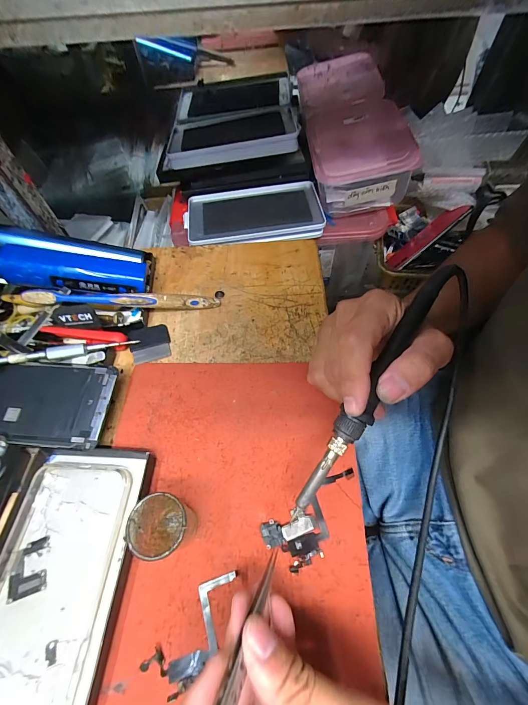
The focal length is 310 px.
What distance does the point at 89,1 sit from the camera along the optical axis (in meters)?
0.21

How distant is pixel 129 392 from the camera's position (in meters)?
0.29

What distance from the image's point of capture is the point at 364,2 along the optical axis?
21.2 centimetres

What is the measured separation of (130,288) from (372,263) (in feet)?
1.34

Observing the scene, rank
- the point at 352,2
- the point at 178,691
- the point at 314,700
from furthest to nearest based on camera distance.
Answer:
1. the point at 352,2
2. the point at 178,691
3. the point at 314,700

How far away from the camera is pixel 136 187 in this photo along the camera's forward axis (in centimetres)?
61.8

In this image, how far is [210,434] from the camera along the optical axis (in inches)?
10.57

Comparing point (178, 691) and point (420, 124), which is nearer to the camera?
point (178, 691)

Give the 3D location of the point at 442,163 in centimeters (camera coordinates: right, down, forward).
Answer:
(28.3, -30.0, 49.7)

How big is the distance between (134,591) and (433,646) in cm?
31.0

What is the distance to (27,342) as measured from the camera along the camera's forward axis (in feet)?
1.00

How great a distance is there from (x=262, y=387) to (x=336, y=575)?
150mm

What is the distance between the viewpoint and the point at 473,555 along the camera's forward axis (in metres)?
0.31

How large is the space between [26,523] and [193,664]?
0.16 metres

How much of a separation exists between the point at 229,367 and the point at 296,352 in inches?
2.68

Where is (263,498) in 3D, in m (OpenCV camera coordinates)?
(0.000, 0.112, 0.241)

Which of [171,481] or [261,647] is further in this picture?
[171,481]

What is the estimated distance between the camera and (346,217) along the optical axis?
1.489ft

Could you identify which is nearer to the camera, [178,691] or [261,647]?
[261,647]

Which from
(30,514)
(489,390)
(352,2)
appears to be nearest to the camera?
(352,2)

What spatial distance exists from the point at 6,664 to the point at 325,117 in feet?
2.10

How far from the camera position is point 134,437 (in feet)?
0.89

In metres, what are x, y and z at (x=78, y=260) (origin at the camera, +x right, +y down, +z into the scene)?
(-0.188, -0.093, 0.319)
